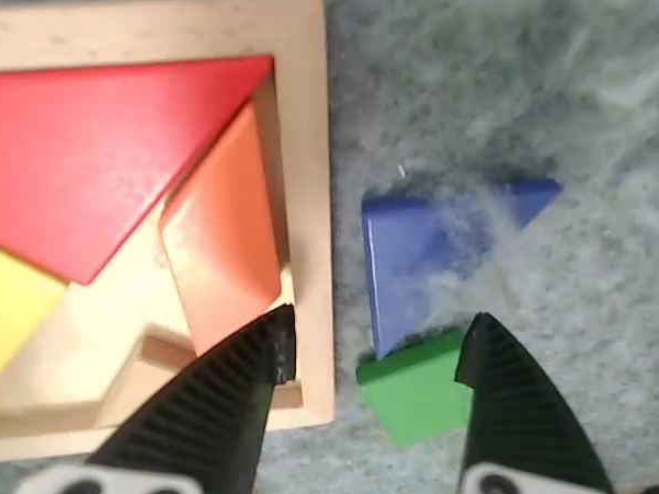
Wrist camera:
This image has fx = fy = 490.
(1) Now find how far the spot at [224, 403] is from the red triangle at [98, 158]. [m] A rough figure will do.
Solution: approximately 0.06 metres
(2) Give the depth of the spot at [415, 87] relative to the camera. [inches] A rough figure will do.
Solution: approximately 4 inches
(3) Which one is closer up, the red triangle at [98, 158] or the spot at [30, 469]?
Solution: the red triangle at [98, 158]
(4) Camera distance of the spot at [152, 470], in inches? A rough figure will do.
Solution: approximately 3 inches
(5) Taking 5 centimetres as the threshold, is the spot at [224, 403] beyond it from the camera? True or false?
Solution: true
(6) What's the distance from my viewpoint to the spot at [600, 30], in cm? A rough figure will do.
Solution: approximately 11 centimetres
